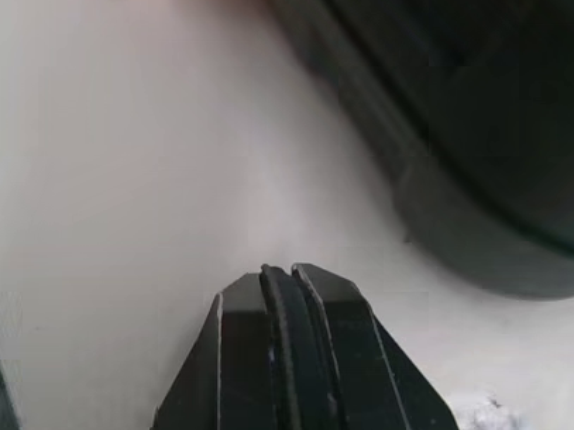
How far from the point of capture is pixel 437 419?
0.210 ft

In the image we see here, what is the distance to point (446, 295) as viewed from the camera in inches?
4.23

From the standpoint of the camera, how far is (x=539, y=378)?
0.324 ft

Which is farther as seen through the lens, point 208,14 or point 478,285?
point 208,14

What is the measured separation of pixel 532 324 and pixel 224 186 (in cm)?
6.4

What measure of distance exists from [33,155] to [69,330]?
41 millimetres

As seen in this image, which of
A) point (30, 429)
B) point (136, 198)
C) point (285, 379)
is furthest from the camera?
point (136, 198)

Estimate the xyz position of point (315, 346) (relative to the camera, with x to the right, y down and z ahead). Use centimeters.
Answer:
(0.3, 1.6, 7.0)

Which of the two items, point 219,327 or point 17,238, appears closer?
point 219,327

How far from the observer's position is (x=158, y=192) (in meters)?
0.115

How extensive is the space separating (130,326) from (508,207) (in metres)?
0.066

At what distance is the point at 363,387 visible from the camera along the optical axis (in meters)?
0.064

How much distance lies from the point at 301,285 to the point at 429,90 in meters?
0.035

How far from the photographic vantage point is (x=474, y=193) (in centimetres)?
8.6

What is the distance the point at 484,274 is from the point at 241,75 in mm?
69

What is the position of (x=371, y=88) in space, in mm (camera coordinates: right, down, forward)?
(15, -22, 101)

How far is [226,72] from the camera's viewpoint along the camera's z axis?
0.431 feet

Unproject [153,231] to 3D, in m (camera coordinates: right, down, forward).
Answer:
(-0.027, 0.003, 0.110)

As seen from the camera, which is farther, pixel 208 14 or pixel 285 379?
pixel 208 14

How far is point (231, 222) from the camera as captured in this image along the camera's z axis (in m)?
0.113

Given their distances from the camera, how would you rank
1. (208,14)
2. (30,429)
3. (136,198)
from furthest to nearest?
(208,14) > (136,198) > (30,429)

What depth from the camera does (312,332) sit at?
0.072 meters

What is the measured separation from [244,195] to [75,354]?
45mm
